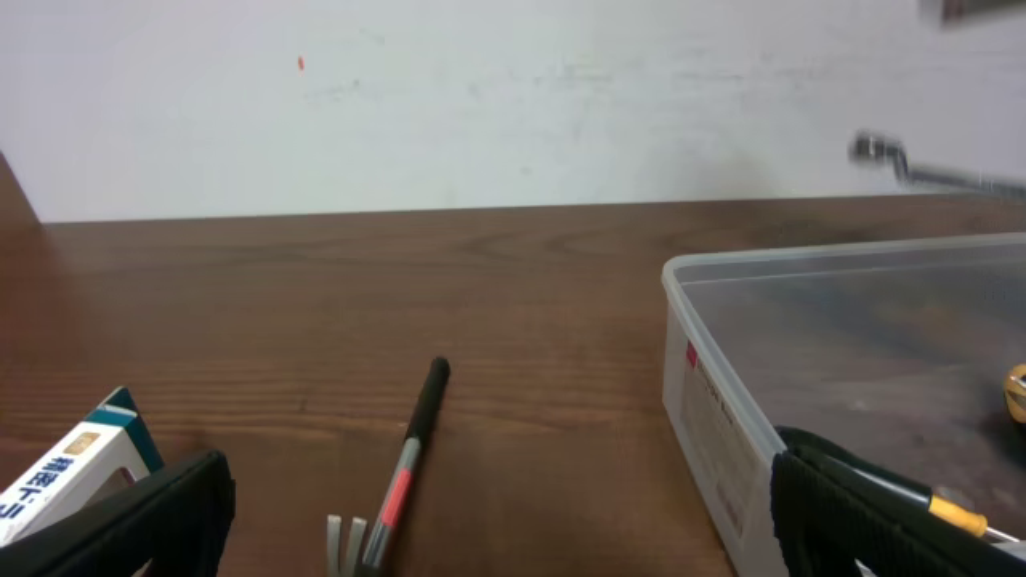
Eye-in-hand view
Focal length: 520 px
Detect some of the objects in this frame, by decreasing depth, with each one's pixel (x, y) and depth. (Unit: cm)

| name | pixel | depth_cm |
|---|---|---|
| clear plastic box | [898, 355] | 35.2 |
| black and red pen | [419, 428] | 31.3 |
| white and teal box | [113, 447] | 22.7 |

